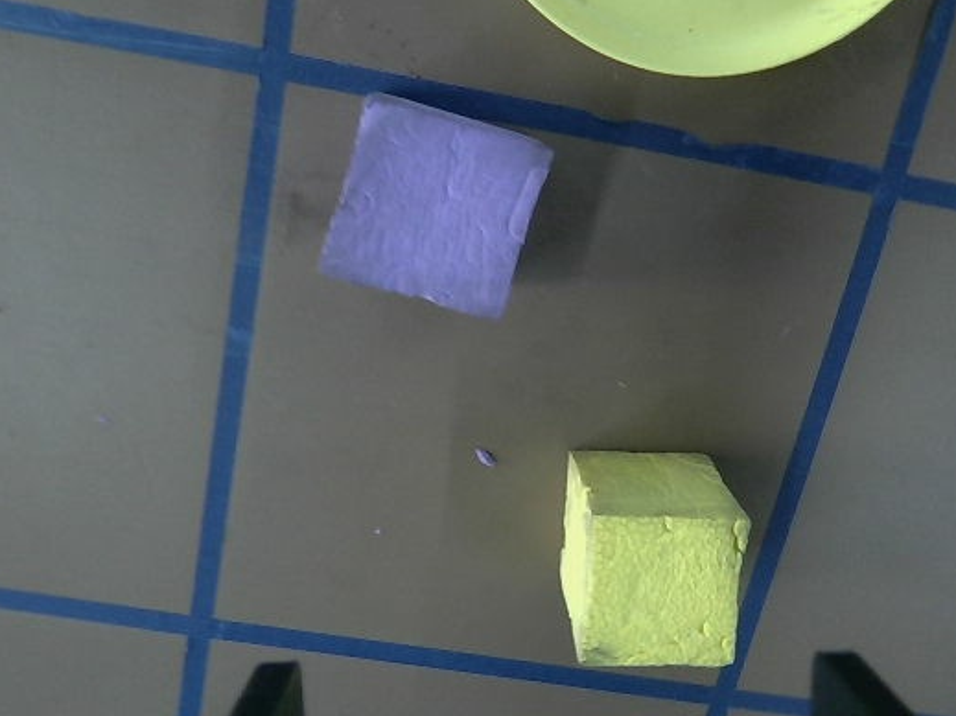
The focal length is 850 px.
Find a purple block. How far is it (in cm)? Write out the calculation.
Pixel: (439, 201)
Endpoints: (345, 181), (527, 232)
Apparent size = √((527 − 345)² + (232 − 181)²) = 189 px
Real size ≈ 5.9 cm
Distance = focal length × real size ÷ apparent size = 850 × 5.9 ÷ 189 = 26.5 cm
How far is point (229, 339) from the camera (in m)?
0.335
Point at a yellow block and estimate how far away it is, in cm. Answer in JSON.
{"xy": [652, 556], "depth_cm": 30.3}
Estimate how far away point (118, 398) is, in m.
0.340
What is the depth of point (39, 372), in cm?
33.6
